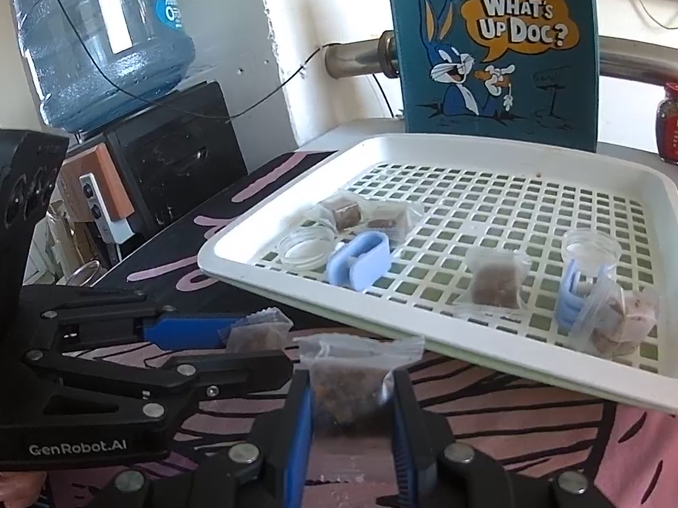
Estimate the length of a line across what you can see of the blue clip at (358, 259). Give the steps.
Actual span ≈ 2.8 cm
Edges: (346, 244), (375, 281)
Span in the image = √((375 − 346)² + (281 − 244)²) = 47 px
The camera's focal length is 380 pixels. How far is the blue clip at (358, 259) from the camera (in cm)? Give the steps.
Distance from the camera = focal length × actual span / span in the image = 380 × 2.8 / 47 = 22.6 cm
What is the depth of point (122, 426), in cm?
9.1
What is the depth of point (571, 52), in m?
0.312
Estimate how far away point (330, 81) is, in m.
0.585
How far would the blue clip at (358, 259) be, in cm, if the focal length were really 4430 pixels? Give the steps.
Distance from the camera = focal length × actual span / span in the image = 4430 × 2.8 / 47 = 263.9 cm
